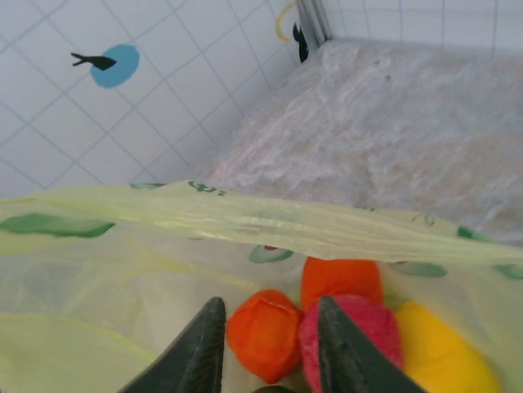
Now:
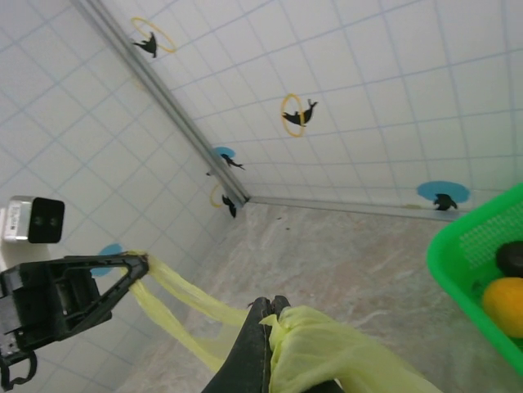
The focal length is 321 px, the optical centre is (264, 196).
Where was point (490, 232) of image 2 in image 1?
out of view
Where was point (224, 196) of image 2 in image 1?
[296, 28]
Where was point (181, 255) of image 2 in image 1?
[221, 93]
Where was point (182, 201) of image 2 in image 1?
[236, 13]
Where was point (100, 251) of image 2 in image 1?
[106, 50]
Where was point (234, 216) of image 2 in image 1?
[303, 60]
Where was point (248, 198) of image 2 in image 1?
[329, 38]
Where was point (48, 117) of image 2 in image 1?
out of view
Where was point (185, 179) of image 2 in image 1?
out of view
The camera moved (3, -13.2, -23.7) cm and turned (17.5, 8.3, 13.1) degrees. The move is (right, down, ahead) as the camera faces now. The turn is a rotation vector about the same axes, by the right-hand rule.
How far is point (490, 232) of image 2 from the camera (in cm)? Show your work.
In image 1: out of view, so can't triangulate
Estimated depth ≈ 45.5 cm
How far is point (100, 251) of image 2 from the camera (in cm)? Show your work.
In image 1: (106, 50)
Lens distortion: small
Corrected for the turn = (106, 50) rotated by (-17.5, -8.3, -13.1) degrees = (39, 193)
Parallax in x = 39 − 100 = -61 px
Pixels from centre = 39 − 264 = -225 px
Depth = (focal length × move right − pixels from centre × move ahead) ÷ parallax = (321 × 3 − (-225) × (-23.7)) ÷ (-61) = (963 − 5332.5) ÷ (-61) = -4369.5 ÷ (-61) = 71.6 cm
